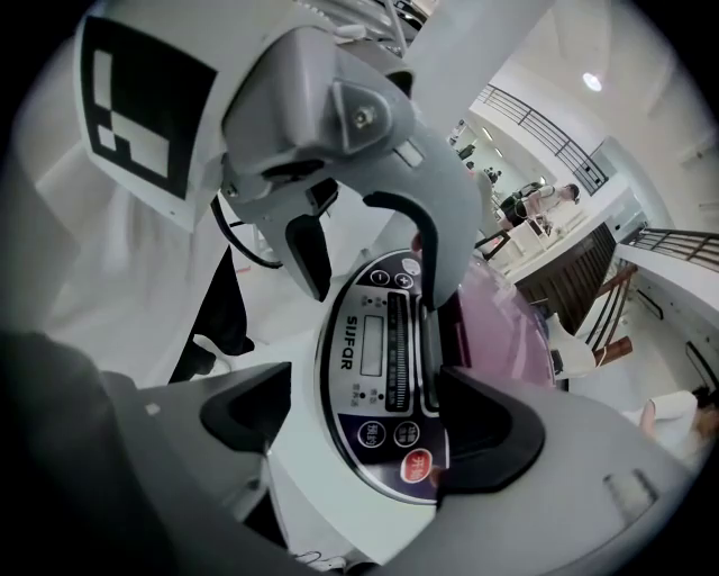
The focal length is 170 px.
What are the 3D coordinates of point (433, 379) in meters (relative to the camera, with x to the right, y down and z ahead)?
(0.044, 0.062, 0.095)

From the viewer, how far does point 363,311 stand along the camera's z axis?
0.118m

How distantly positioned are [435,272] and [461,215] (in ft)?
0.128

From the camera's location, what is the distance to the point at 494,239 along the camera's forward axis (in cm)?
95.2

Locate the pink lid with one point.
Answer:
[506,336]

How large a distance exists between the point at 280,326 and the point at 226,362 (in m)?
0.388

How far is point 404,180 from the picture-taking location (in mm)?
68

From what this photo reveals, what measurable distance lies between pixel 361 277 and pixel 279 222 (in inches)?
2.90

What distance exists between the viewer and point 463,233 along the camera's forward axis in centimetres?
8.2

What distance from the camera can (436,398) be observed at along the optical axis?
0.088m

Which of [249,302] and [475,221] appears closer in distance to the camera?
[475,221]

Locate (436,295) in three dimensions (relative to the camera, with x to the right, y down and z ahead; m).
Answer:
(0.052, 0.009, 0.115)

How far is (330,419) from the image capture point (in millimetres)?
80

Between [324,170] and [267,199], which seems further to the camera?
[267,199]

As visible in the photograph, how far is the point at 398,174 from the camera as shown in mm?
67

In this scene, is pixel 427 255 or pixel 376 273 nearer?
pixel 427 255

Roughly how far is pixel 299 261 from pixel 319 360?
0.073 metres

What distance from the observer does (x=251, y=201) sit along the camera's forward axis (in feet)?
0.300
